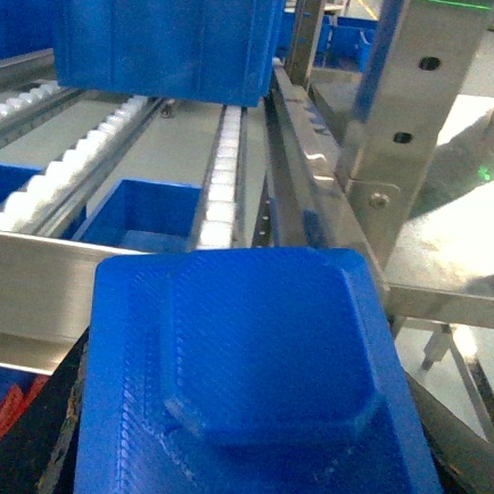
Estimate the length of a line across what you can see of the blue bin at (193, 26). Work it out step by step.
True span ≈ 31.6 cm
Edges: (55, 26), (278, 26)
Span in pixels = 278 − 55 = 223 px
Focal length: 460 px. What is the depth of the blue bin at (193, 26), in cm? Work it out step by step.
Distance from the camera = focal length × true span ÷ span in pixels = 460 × 31.6 ÷ 223 = 65.2 cm
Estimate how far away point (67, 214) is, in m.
0.379
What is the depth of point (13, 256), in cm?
24.6
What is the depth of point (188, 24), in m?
0.626
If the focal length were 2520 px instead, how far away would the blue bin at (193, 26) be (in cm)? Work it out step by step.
Distance from the camera = focal length × true span ÷ span in pixels = 2520 × 31.6 ÷ 223 = 357.1 cm
